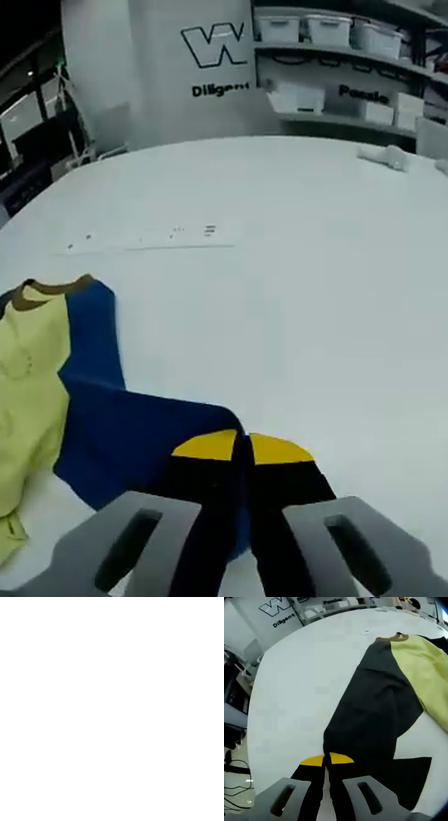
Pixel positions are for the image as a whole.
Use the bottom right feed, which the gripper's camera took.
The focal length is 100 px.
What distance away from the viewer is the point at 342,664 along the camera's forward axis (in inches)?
7.96

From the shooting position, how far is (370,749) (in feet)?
0.355

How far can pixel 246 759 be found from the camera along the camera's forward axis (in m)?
1.027

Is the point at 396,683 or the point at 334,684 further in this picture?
the point at 334,684

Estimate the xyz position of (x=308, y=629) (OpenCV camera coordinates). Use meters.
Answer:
(-0.160, -0.514, 0.466)

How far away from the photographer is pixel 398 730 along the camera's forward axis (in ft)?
0.362

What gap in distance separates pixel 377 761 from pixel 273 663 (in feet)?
1.592

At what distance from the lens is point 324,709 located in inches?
6.43

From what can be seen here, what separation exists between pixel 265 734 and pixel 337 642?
32.5 centimetres

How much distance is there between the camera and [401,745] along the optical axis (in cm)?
10.8

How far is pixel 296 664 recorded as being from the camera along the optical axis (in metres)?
0.257

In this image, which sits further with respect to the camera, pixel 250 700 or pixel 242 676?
pixel 242 676

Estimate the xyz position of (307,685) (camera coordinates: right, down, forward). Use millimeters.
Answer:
(-59, -49, 200)

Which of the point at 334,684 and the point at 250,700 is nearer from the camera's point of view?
the point at 334,684

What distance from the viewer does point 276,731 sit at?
0.168 m

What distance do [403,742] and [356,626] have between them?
449 mm

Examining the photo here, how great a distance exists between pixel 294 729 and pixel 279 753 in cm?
5.4

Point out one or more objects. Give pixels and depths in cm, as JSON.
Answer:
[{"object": "white table", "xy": [294, 691], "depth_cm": 20.4}]
